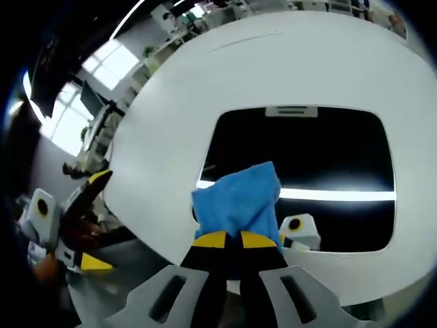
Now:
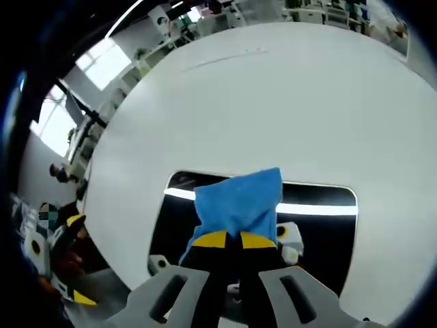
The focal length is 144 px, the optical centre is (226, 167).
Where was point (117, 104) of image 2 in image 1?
[129, 102]
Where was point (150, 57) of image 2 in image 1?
[159, 54]
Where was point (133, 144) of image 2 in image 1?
[163, 110]
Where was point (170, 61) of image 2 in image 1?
[185, 49]
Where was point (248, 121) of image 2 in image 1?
[277, 74]
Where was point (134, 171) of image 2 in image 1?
[168, 128]
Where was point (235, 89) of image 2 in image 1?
[261, 57]
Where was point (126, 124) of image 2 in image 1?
[151, 100]
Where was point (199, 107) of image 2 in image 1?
[230, 71]
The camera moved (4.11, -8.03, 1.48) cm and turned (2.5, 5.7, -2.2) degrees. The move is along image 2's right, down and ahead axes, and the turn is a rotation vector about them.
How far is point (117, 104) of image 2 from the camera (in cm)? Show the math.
In image 1: (129, 102)
Lens distortion: too large to triangulate
Depth by eye ≈ 322.6 cm
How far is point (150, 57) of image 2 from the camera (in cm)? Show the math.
In image 1: (159, 54)
Lens distortion: too large to triangulate
Depth by eye ≈ 241.5 cm
